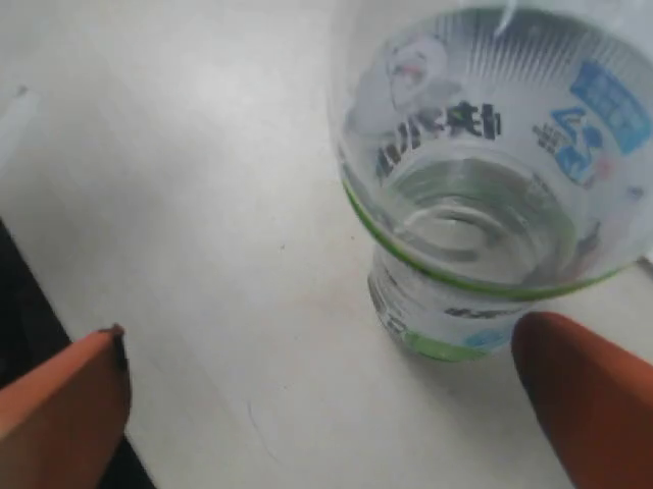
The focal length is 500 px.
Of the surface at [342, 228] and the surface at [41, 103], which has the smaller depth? The surface at [342, 228].
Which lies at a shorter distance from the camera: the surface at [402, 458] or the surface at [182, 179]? The surface at [402, 458].
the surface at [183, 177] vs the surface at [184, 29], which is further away The surface at [184, 29].
